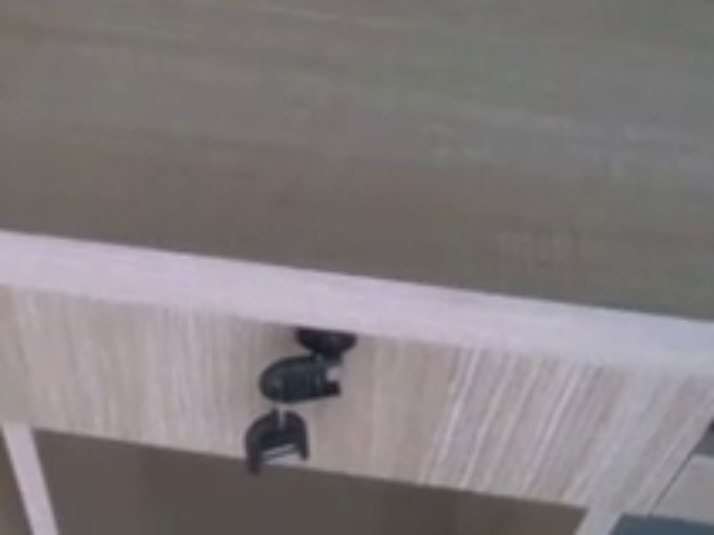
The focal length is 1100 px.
Taking depth into account, point (173,533) and point (143,301) are six hundred eight millimetres apart.
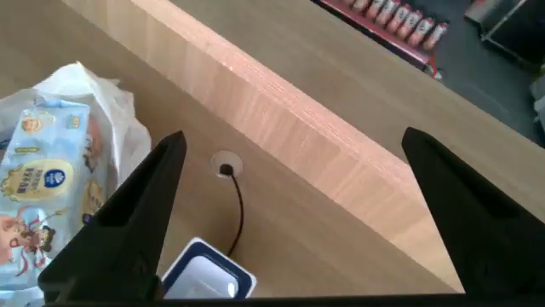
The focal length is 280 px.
Taking depth into account, point (174,106) and point (204,251) are three hundred twenty-four millimetres apart.
